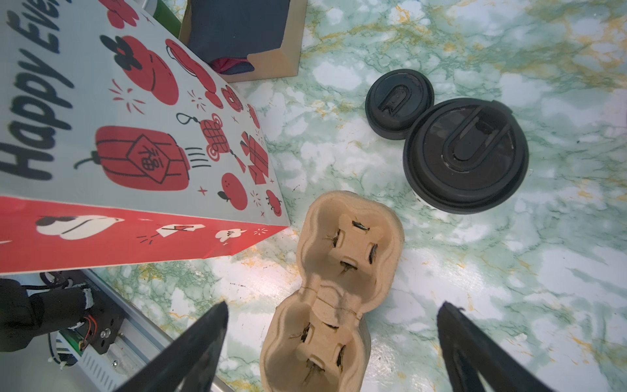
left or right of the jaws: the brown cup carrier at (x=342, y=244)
right
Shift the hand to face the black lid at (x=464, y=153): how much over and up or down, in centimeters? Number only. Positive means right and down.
(10, -4)
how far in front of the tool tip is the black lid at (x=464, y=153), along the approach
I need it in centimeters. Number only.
10
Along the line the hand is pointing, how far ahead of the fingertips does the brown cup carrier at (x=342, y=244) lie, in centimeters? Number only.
15
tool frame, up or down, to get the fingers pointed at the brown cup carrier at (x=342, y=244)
down
